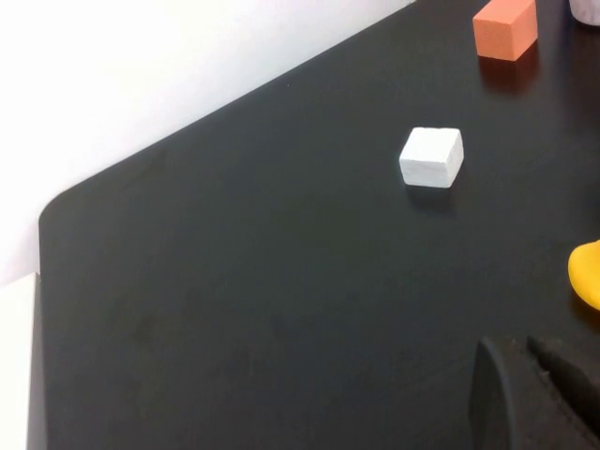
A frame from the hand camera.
### what is distance of pixel (487,225) to the camera
No need to be exact. Write numbers in words.
thirty-seven centimetres

### what is distance of pixel (364,390) to the camera
No need to be exact. Write numbers in words.
thirty-two centimetres

### quick check: pixel (19,264) or pixel (428,154) closer to cam?
pixel (428,154)

